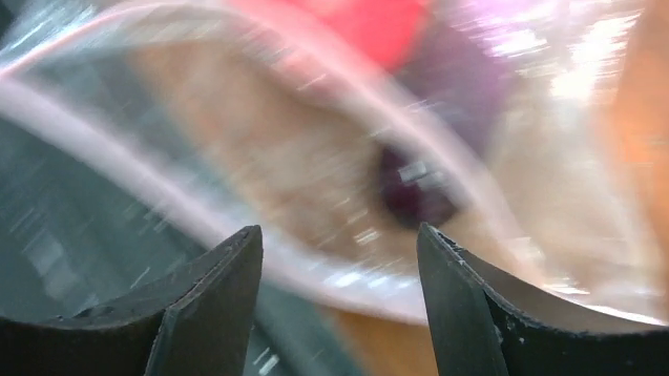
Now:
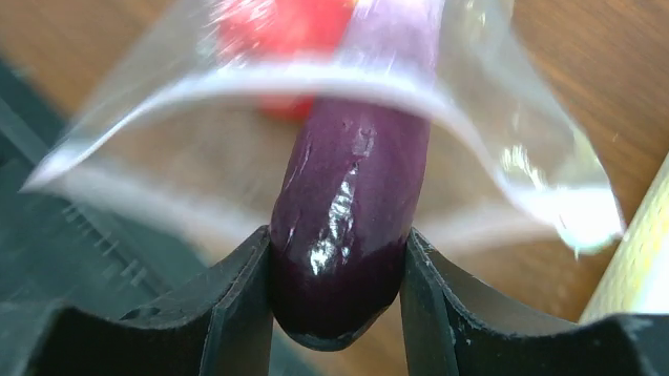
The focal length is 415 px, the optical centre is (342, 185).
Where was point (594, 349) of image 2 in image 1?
on the gripper
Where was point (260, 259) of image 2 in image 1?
on the gripper
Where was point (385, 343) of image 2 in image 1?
hidden
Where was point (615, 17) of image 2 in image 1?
out of view
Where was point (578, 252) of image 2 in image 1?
out of view
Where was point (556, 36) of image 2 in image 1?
out of view
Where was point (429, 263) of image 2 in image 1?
on the gripper
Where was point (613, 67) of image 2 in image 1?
out of view
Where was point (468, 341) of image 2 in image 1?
on the gripper
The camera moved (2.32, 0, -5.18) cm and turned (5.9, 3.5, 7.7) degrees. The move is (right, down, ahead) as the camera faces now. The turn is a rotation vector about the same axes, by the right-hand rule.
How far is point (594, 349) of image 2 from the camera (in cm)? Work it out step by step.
Match in image 1: it moves with the camera, so can't triangulate
Estimated depth ≈ 3.9 cm
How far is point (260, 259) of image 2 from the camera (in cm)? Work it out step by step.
Match in image 1: it moves with the camera, so can't triangulate
Estimated depth ≈ 10.9 cm
